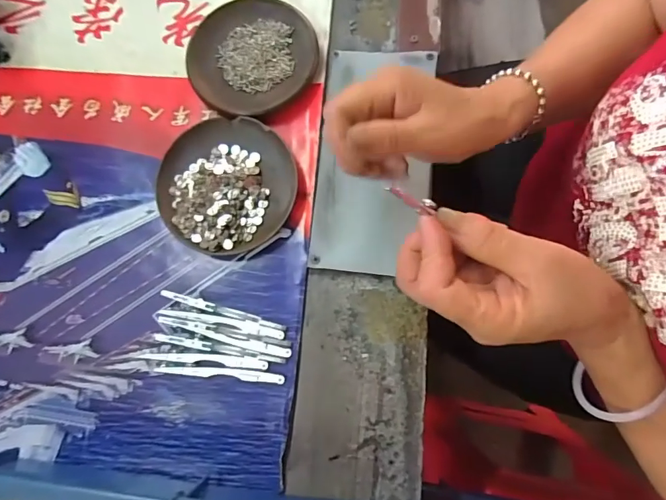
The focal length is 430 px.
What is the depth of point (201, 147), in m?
0.348
